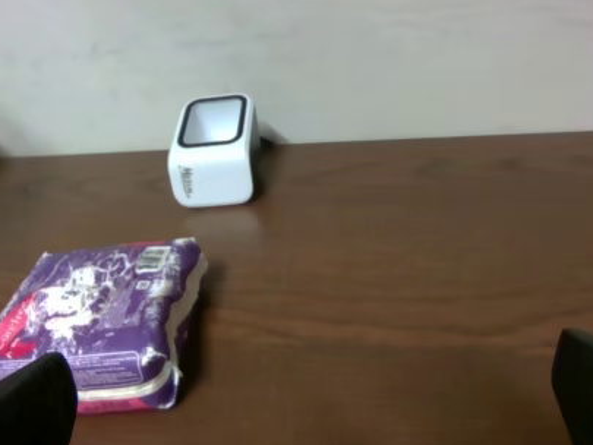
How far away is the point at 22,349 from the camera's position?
0.929 feet

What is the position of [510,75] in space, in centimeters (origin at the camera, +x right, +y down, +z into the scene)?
(24.4, -16.8, 53.4)

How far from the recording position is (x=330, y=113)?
0.603 metres

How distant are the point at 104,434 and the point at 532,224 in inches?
14.43

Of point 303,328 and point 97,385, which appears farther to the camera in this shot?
point 303,328

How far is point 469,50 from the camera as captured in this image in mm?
528

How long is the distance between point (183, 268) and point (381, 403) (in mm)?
162

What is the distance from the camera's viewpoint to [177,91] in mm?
626

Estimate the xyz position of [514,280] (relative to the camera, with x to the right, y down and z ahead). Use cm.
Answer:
(16.4, 4.3, 35.5)

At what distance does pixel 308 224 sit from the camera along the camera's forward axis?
46.2cm

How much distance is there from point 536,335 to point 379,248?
14.4 centimetres

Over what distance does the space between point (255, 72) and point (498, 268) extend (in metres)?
0.378

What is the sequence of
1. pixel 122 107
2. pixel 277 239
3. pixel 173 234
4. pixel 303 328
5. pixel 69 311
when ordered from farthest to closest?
pixel 122 107 → pixel 173 234 → pixel 277 239 → pixel 303 328 → pixel 69 311

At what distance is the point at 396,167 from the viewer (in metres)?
0.539

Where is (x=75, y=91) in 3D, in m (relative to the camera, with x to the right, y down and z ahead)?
(-0.308, -0.183, 0.657)

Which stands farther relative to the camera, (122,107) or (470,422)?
(122,107)

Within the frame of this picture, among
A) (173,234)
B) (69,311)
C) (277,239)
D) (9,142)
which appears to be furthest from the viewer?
(9,142)

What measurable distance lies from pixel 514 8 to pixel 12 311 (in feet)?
1.775

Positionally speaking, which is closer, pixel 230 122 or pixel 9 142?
pixel 230 122

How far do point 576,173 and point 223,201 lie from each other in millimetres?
362

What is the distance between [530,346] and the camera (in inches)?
11.90

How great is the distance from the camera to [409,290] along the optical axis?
0.362 meters

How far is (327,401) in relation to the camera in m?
0.291
